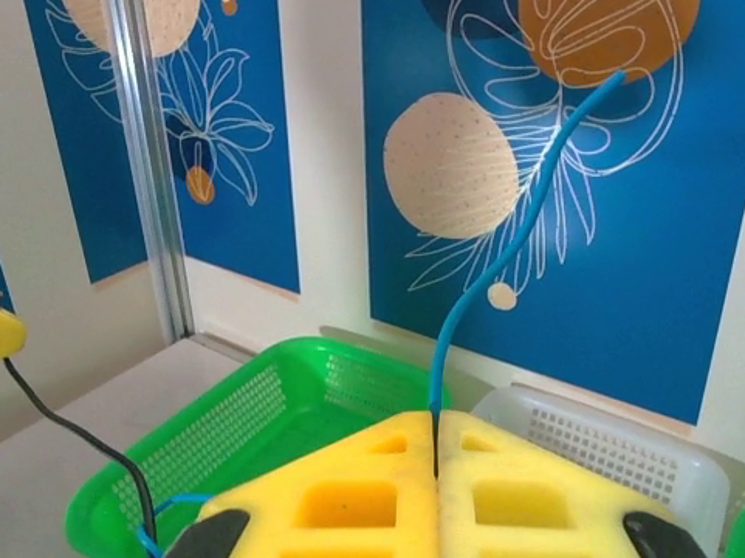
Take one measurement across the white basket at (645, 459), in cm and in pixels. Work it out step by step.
True span ≈ 25.0 cm
Opposite edges: (514, 388), (724, 516)
Apparent span = sqrt((724 - 514)^2 + (516 - 388)^2) = 246 px
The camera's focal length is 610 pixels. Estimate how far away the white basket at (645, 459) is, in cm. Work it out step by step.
Distance from the camera = focal length * true span / apparent span = 610 * 25.0 / 246 = 62.0 cm
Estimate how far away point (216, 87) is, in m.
0.835
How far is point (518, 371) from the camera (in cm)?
72.7
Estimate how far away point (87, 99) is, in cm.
84.6
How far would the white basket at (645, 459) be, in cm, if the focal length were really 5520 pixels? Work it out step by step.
Distance from the camera = focal length * true span / apparent span = 5520 * 25.0 / 246 = 561.0 cm
